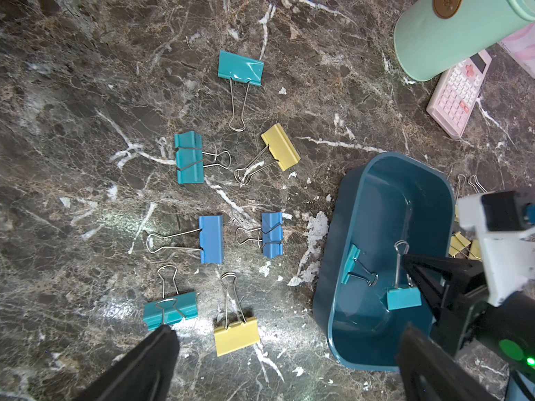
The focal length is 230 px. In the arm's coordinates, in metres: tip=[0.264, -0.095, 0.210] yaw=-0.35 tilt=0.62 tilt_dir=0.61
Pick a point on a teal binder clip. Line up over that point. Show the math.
Teal binder clip: pixel (168, 311)
Going straight down, the gripper lands at: (225, 256)
Offset right in the image ≈ -0.059 m
Offset up in the image ≈ -0.046 m
Image right, in the arm's axes = (cos(yaw), sin(yaw)) = (cos(-0.35), sin(-0.35)) = (0.939, -0.343)
Image up, in the arm's axes = (-sin(yaw), cos(yaw)) = (0.343, 0.939)
Move = offset right · image right + offset up · image up = -0.059 · (0.939, -0.343) + (-0.046) · (0.343, 0.939) = (-0.071, -0.023) m
Target = tip + move = (0.264, -0.095) + (-0.071, -0.023) = (0.193, -0.118) m
Distance to move = √((-0.071)² + (-0.023)²) = 0.075 m
Already lined up (within 0.02 m)? 0.075 ≥ 0.02, so no
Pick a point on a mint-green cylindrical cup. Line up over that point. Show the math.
Mint-green cylindrical cup: pixel (435, 42)
Going straight down, the gripper lands at: (225, 256)
Offset right in the image ≈ 0.270 m
Offset up in the image ≈ 0.264 m
Image right, in the arm's axes = (cos(yaw), sin(yaw)) = (cos(-0.35), sin(-0.35)) = (0.939, -0.343)
Image up, in the arm's axes = (-sin(yaw), cos(yaw)) = (0.343, 0.939)
Move = offset right · image right + offset up · image up = 0.270 · (0.939, -0.343) + 0.264 · (0.343, 0.939) = (0.344, 0.155) m
Target = tip + move = (0.264, -0.095) + (0.344, 0.155) = (0.608, 0.060) m
Distance to move = √(0.344² + 0.155²) = 0.377 m
Already lined up (within 0.02 m)? 0.377 ≥ 0.02, so no
